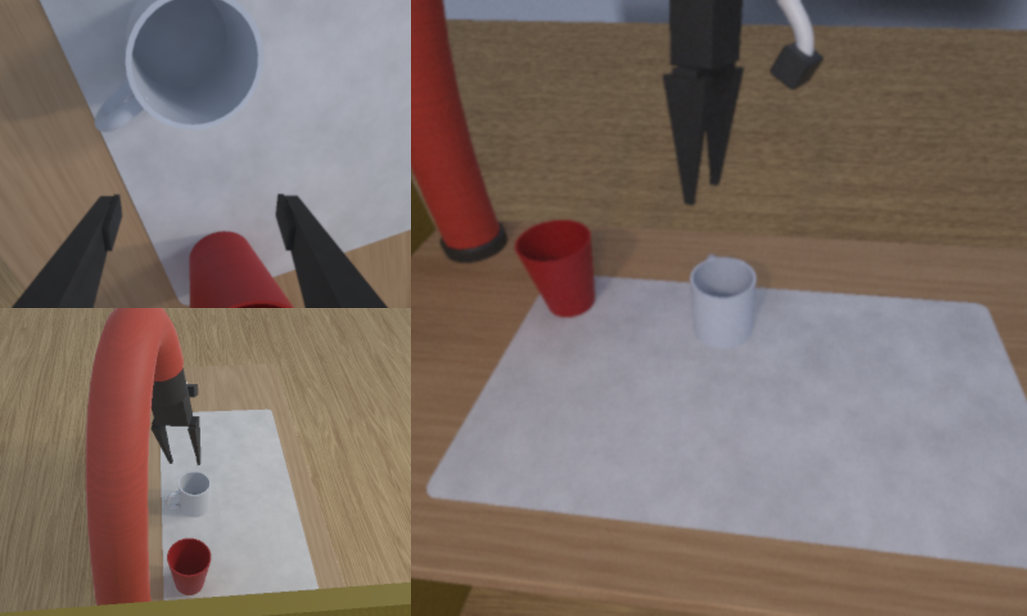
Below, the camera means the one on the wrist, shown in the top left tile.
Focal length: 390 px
Prompt: please estimate depth for point (242, 163)
Give it in cm.
Response: 33.0 cm

Prompt: Distance of point (145, 15) from camera < 30 cm? Return a boolean.
Response: True

Prompt: Quick one: depth of point (290, 109) in cm?
Response: 31.7 cm

Prompt: How much is the distance from point (265, 224) to point (87, 44) in cm?
Response: 21.8 cm

Prompt: I'd like to know how much farther point (280, 182) is than point (87, 44) from where the camera is. Give it in cm.
Response: 7.7 cm

Prompt: Find the distance between point (265, 224) and the camera. Give it in cm.
Response: 36.2 cm

